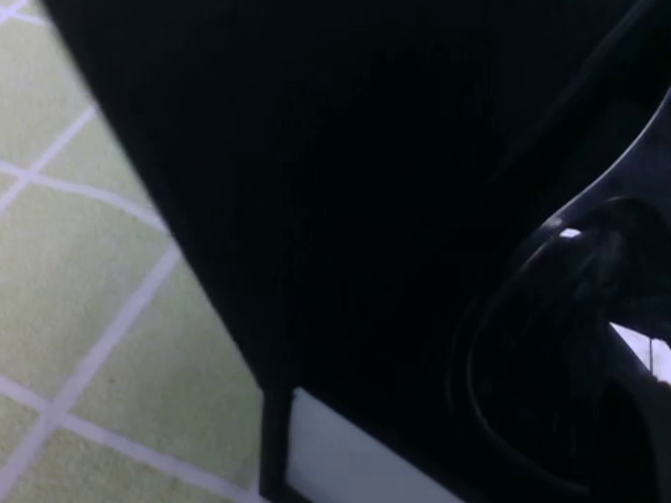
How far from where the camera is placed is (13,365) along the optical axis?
0.523 ft

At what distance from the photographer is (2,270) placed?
17.3 centimetres

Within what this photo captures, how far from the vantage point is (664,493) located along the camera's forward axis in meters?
0.080

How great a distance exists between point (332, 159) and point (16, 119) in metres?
0.105

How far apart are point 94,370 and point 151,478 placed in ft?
0.082

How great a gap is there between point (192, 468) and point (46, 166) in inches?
3.23

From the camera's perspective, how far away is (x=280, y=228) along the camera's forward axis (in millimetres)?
123

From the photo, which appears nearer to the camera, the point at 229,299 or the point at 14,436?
the point at 229,299

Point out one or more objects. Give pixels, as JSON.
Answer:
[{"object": "glasses", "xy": [600, 295]}, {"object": "raised lid", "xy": [322, 127]}]

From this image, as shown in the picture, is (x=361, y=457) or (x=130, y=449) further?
(x=130, y=449)

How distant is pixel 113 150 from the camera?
0.198 meters

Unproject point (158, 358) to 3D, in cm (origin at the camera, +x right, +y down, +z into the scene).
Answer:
(-3.4, 2.1, 16.3)

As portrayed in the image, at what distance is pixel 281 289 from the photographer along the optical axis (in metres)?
0.126

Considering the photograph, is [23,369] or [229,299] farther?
[23,369]

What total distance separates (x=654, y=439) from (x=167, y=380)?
0.315ft

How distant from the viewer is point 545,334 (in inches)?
6.21

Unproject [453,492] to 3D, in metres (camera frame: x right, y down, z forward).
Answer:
(0.016, 0.033, 0.115)

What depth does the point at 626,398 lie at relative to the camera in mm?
103
